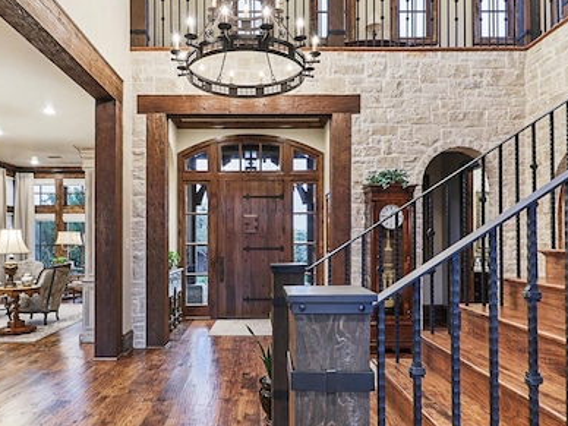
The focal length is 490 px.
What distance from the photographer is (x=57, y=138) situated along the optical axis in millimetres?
7989

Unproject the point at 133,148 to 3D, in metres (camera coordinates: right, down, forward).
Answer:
(-1.67, -0.71, 5.42)

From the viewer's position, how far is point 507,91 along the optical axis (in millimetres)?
5673

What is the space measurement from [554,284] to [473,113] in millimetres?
3191

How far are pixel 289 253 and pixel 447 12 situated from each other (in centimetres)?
405

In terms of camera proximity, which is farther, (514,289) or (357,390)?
(514,289)

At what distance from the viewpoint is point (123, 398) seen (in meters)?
3.50

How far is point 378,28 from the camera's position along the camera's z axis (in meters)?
7.67

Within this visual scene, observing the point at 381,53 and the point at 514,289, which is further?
the point at 381,53

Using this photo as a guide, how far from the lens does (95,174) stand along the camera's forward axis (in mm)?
4784

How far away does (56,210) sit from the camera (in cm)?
1072

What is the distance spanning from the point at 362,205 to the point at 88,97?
343cm

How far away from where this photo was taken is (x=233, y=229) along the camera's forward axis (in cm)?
710

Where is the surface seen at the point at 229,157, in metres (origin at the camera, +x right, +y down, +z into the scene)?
(-0.81, -0.80, 7.17)

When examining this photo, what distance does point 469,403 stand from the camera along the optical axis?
234cm

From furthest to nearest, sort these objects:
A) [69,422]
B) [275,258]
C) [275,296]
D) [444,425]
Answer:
1. [275,258]
2. [69,422]
3. [275,296]
4. [444,425]

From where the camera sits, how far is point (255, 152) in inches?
282

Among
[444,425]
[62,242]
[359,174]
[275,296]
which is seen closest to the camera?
[444,425]

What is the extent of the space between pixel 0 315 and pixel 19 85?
14.9ft

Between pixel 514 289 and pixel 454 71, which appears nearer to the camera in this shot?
pixel 514 289

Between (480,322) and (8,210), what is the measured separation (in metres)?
10.1

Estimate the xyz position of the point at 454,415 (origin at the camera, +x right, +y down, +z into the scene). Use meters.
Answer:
(0.46, 0.55, 1.33)

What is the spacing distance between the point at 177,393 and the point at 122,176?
2372 millimetres
